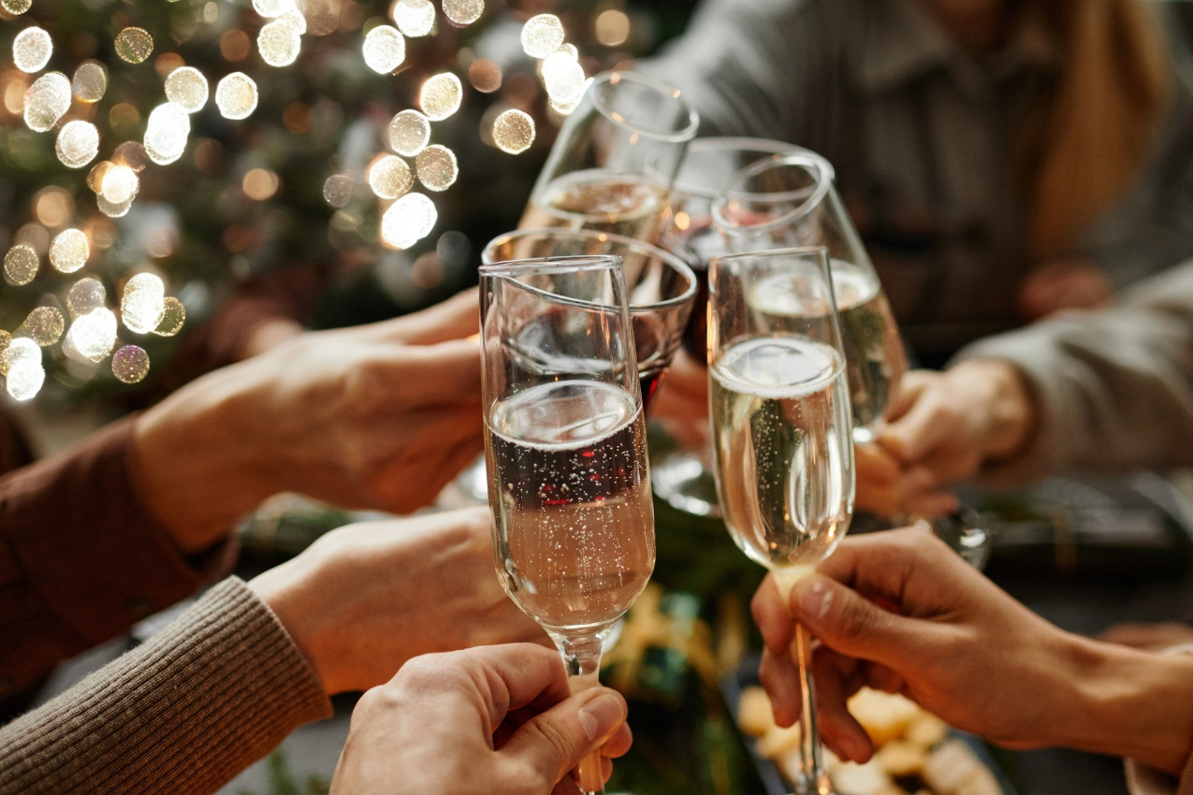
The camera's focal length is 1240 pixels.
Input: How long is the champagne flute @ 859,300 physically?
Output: 7.9 in
